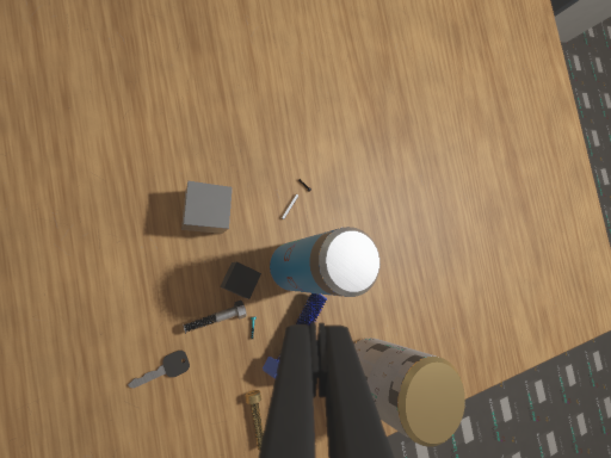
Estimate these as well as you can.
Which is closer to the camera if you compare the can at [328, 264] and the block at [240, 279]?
The can.

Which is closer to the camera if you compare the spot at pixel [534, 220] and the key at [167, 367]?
The key at [167, 367].

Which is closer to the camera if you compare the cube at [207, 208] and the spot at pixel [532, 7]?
The cube at [207, 208].

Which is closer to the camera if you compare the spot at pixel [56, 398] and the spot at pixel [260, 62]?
The spot at pixel [56, 398].

